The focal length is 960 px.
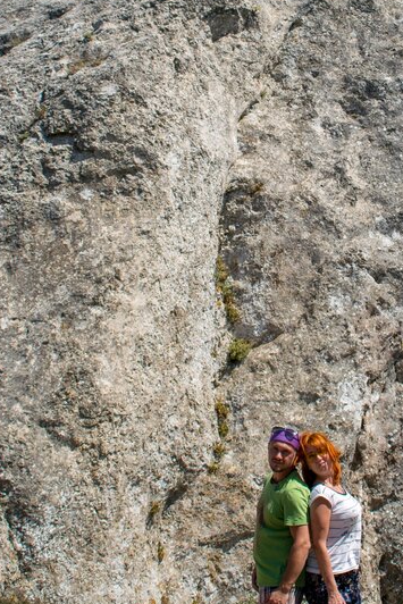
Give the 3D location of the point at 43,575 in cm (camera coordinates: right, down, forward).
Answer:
(-121, 211, 798)

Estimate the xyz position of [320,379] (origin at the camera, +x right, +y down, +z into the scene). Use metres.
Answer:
(1.16, 0.75, 9.41)

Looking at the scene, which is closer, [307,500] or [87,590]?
[307,500]

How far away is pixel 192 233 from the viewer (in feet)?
30.7

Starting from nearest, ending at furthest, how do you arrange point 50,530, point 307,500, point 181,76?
point 307,500 → point 50,530 → point 181,76

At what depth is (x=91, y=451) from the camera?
830cm

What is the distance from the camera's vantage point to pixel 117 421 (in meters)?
8.44

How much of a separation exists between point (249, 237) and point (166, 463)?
2.41 m

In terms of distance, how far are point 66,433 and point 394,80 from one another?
508 cm

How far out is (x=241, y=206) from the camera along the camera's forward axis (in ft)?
32.2

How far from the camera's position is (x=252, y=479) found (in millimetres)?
9093

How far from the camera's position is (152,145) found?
357 inches

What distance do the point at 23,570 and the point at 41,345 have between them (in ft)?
5.79

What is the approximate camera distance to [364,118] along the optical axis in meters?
10.1

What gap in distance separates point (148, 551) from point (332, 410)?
2143 millimetres

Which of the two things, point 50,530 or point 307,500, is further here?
point 50,530

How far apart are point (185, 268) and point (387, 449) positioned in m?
2.69

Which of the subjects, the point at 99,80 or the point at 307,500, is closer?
the point at 307,500

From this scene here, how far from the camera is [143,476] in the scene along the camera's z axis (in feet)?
28.2

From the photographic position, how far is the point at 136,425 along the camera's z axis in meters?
8.58

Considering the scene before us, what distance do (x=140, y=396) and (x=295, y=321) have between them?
182 centimetres

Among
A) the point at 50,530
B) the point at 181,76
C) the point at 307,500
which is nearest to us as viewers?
the point at 307,500

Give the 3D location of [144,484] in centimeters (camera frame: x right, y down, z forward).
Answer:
(-47, 155, 862)
